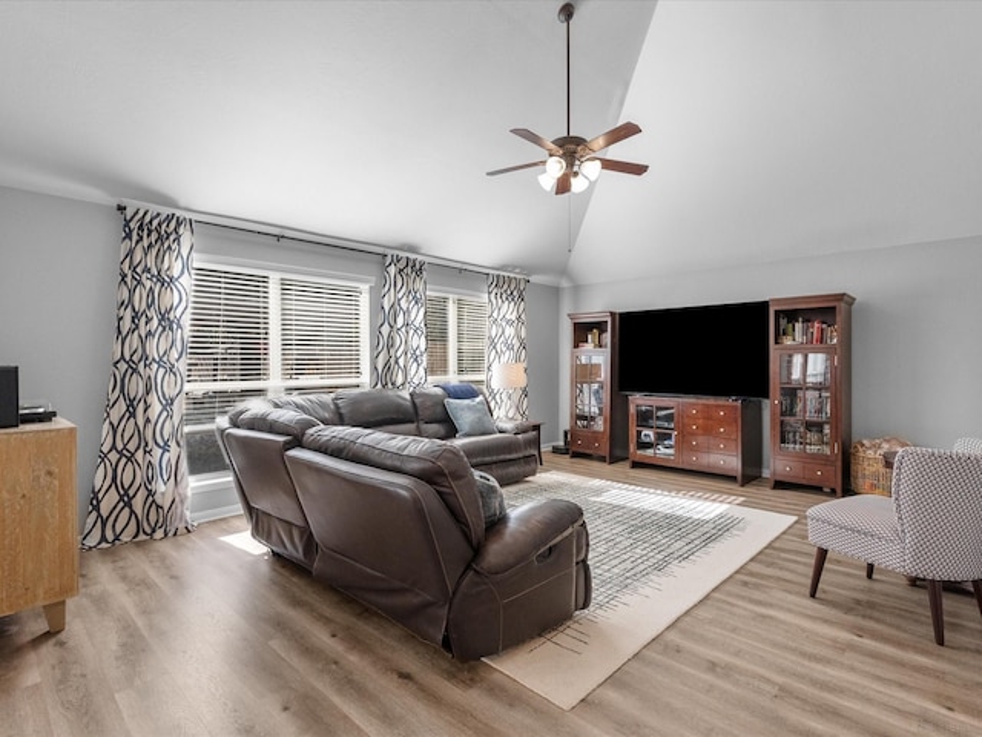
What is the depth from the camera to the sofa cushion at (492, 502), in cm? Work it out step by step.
Edges: (477, 470), (491, 527)
Physical size parallel to the image plane ≈ 26.5 cm
Apparent size = √((491 - 477)² + (527 - 470)²) = 59 px
Focal length ≈ 520 px
Depth = focal length × physical size / apparent size = 520 × 26.5 / 59 = 233.6 cm
